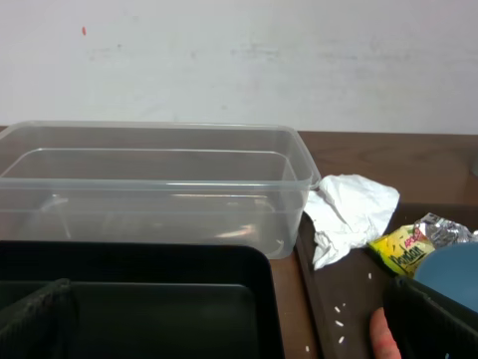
The end effector points straight at the carrot after shifting 11.2 cm to the right and 13.9 cm down.
The end effector points straight at the black tray near (175, 300) after shifting 4.9 cm to the left and 14.9 cm down.
The approach-axis offset between the TCP and the black tray near (175, 300) is 13.8 cm.
